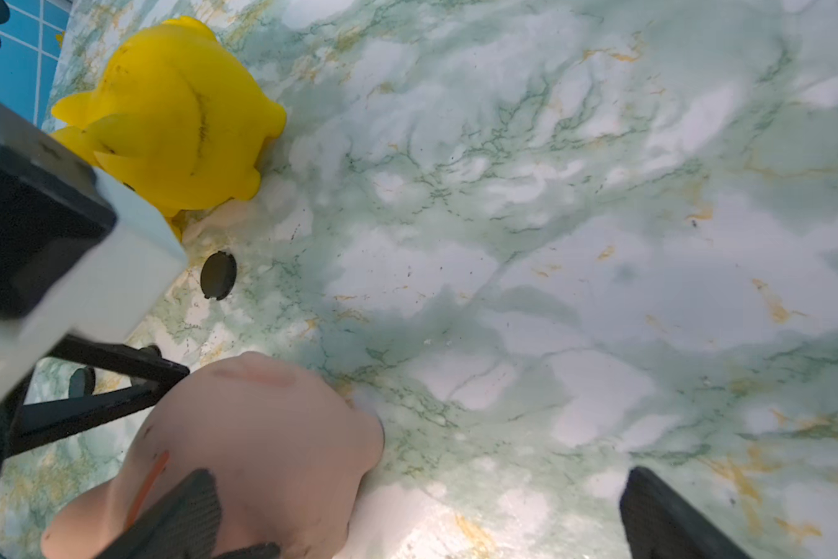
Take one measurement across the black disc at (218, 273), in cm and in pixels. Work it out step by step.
Physical size ≈ 3.3 cm
Endpoints: (218, 252), (218, 299)
Size in pixels = 299 - 252 = 47 px
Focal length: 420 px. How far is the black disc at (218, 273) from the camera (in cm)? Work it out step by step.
Depth = focal length * physical size / size in pixels = 420 * 3.3 / 47 = 29.5 cm
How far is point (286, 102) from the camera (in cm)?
31.6
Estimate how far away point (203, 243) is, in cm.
33.0
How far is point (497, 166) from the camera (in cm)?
22.0
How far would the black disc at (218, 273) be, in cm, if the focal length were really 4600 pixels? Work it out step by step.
Depth = focal length * physical size / size in pixels = 4600 * 3.3 / 47 = 323.0 cm
